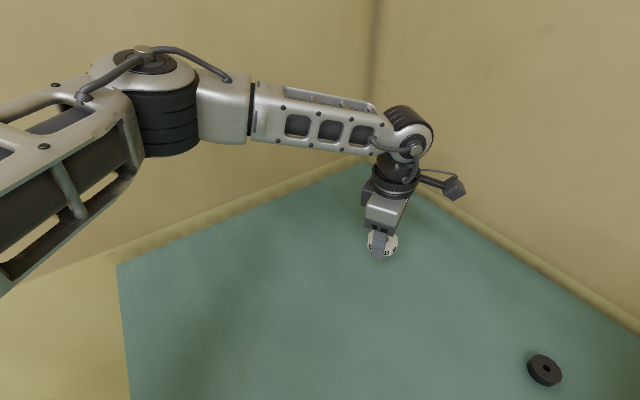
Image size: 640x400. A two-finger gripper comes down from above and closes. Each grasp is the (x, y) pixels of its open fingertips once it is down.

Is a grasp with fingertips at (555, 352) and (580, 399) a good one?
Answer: No

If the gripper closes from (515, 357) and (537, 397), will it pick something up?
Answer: No

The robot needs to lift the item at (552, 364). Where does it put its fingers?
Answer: [[521, 352], [562, 394]]

